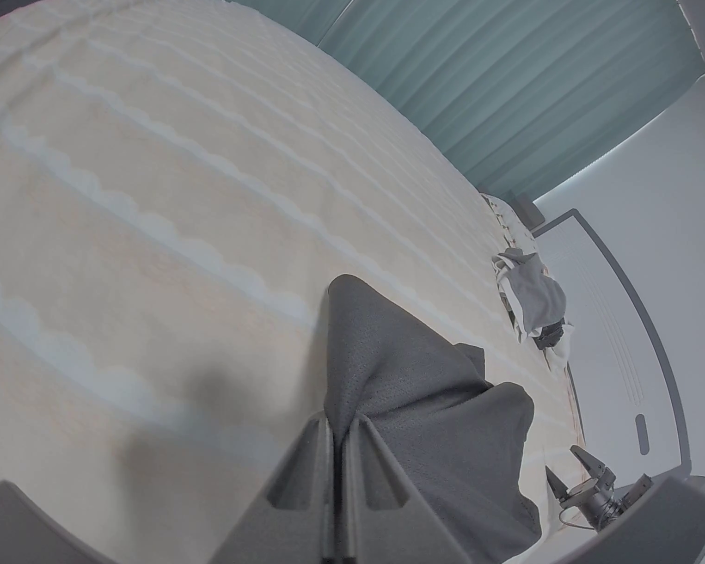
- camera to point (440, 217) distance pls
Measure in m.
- 0.424 meters
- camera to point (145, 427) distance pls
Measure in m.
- 0.063 meters
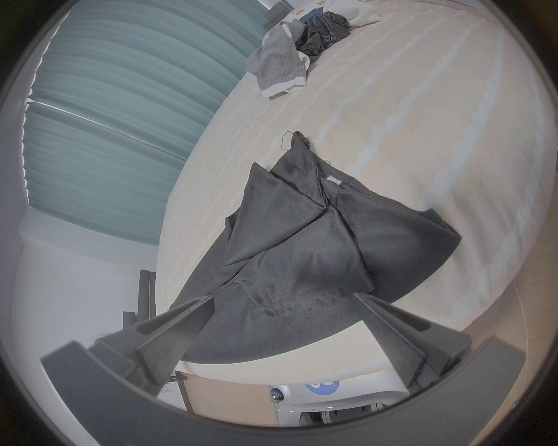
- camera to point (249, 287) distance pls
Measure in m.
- 0.182 meters
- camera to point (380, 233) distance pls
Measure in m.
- 0.098 meters
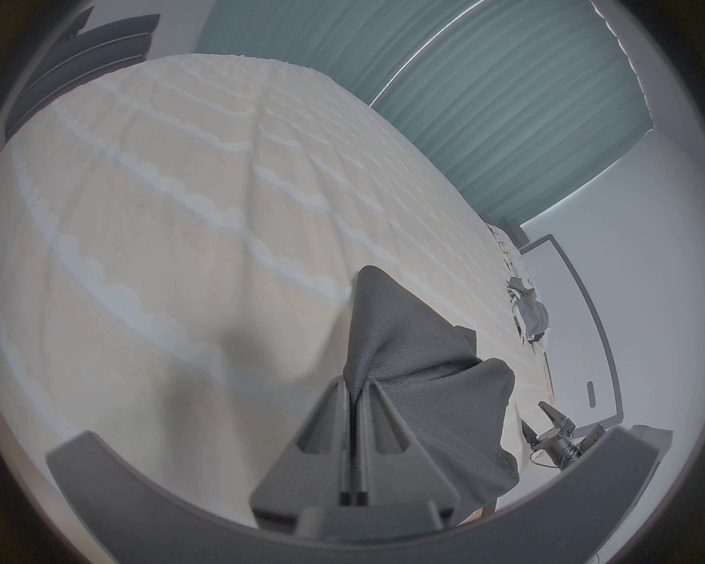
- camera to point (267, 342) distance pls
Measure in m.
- 0.097 meters
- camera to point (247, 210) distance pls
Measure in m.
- 0.121 meters
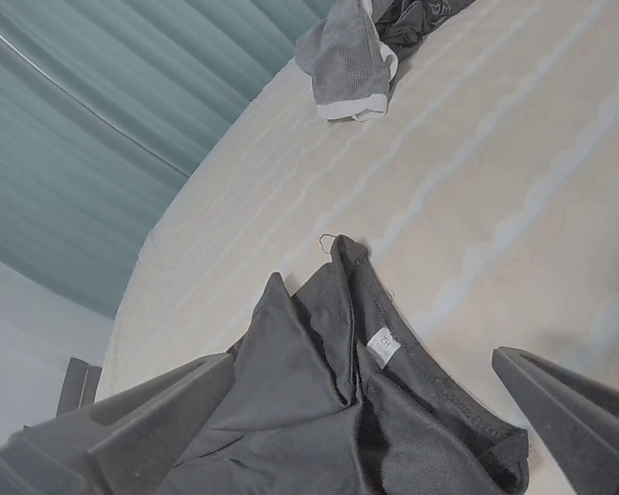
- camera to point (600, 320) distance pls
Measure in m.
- 0.084 meters
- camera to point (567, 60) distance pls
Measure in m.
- 0.136 meters
